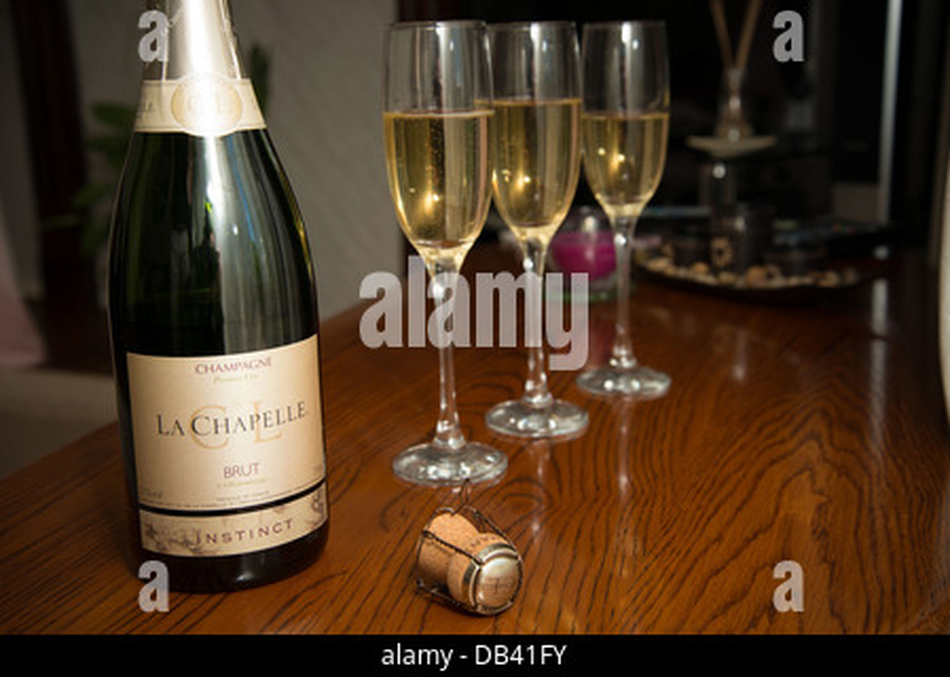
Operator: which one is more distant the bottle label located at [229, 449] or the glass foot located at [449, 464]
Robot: the glass foot
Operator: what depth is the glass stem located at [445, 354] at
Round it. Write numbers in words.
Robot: seventy-seven centimetres
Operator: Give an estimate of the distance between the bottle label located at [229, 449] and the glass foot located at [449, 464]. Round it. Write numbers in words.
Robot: sixteen centimetres
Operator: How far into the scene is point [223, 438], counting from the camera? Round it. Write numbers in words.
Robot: sixty-four centimetres
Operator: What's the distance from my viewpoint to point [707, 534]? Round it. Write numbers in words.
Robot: sixty-nine centimetres
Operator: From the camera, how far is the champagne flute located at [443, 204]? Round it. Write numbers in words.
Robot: seventy-three centimetres
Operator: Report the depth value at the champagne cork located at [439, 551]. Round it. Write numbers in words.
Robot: sixty-four centimetres
